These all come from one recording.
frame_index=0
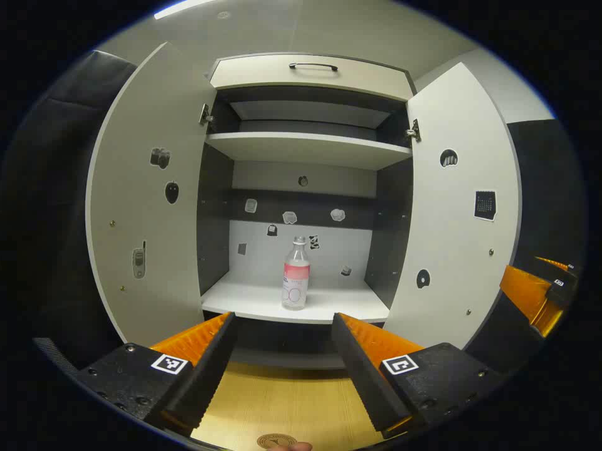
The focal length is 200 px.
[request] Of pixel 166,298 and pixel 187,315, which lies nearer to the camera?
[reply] pixel 166,298
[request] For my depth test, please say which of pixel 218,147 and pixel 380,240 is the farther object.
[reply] pixel 380,240
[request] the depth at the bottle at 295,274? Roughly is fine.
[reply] 428 millimeters
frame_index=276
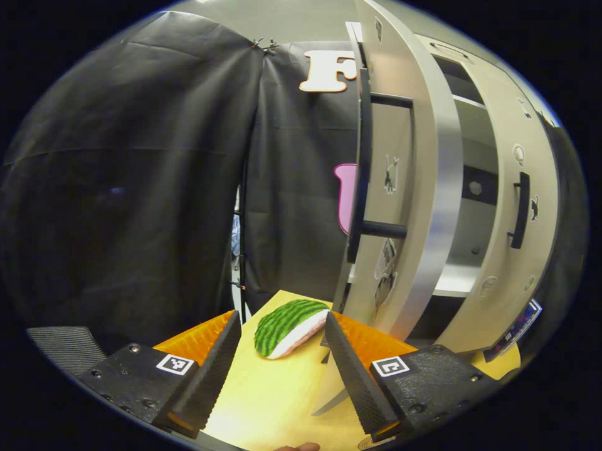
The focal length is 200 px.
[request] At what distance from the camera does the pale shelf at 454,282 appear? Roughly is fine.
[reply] 332 millimeters
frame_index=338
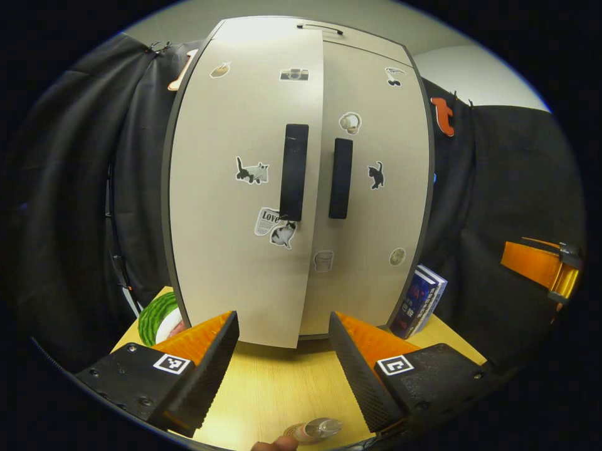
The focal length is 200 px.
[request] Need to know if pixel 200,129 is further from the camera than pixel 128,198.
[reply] no
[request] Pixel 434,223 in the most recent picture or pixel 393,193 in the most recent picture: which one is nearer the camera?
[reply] pixel 393,193 in the most recent picture
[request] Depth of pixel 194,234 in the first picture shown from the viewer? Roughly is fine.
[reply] 375 millimeters
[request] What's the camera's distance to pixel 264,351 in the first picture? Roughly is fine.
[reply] 446 millimeters
